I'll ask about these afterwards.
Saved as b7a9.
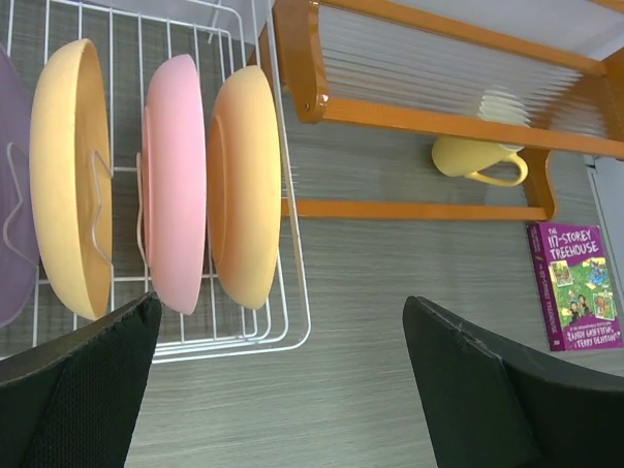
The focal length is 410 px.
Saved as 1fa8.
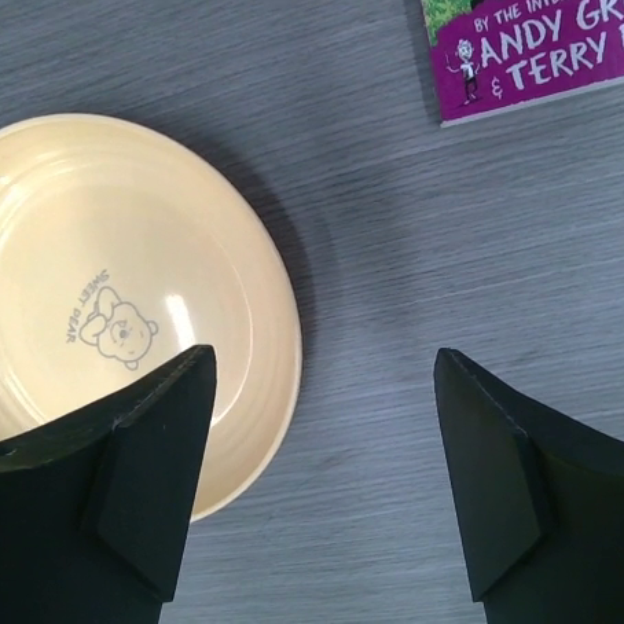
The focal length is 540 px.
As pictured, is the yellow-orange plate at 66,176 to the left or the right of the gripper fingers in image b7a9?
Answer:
left
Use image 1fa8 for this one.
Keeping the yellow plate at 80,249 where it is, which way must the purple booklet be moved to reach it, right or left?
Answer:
left
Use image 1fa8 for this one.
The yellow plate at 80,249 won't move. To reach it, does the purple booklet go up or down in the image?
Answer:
down
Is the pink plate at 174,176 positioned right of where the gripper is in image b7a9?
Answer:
nope
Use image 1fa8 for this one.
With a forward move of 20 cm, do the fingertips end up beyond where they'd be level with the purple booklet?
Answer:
yep
